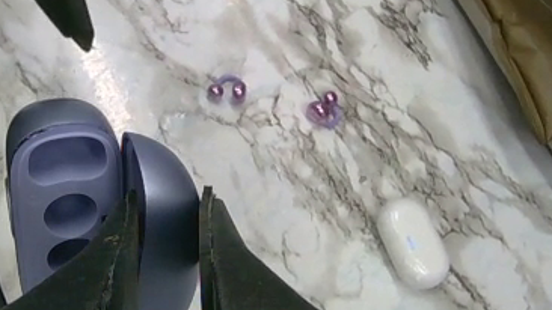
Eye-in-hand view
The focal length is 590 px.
Q1. I'm curious how wide the white oval pebble case near (412, 243) is. Use a full sentence.
A1. The estimated width of the white oval pebble case near (412, 243) is 0.039 m.

Q2. Is the white oval pebble case near (412, 243) or is the charging case near (64, 200) the farther one from the camera? Use a full sentence.
A2. In this photo, of the white oval pebble case near (412, 243) and the charging case near (64, 200), the more distant one is the white oval pebble case.

Q3. What would a ruler say the white oval pebble case near (412, 243) is, lengthwise? Use a full sentence.
A3. Tip to tip, the white oval pebble case near (412, 243) measures about 0.067 m.

